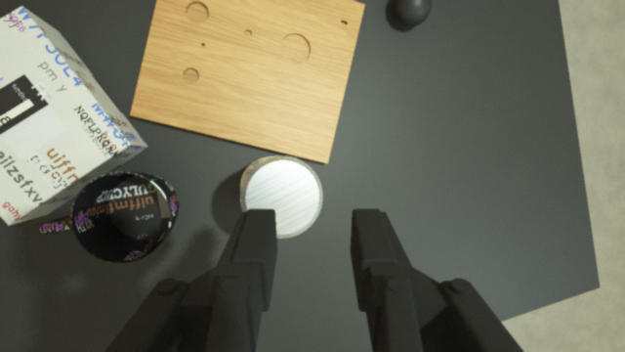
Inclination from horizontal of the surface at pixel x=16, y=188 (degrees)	0 deg
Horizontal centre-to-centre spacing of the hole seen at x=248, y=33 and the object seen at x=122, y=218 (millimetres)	209 mm
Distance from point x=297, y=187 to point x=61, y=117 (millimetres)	208 mm
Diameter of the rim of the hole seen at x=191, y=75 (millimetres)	16 mm
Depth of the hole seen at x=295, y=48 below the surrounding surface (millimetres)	5 mm
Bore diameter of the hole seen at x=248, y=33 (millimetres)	8 mm
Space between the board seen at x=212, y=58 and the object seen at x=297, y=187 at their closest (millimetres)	6 mm
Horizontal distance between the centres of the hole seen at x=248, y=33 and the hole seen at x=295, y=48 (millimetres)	52 mm
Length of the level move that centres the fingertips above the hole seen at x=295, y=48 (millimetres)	147 mm
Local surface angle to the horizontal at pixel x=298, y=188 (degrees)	0 deg
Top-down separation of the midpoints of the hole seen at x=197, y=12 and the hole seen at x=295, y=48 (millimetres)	105 mm
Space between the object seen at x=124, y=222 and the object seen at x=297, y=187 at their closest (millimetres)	60 mm
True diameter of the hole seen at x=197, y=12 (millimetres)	23 mm
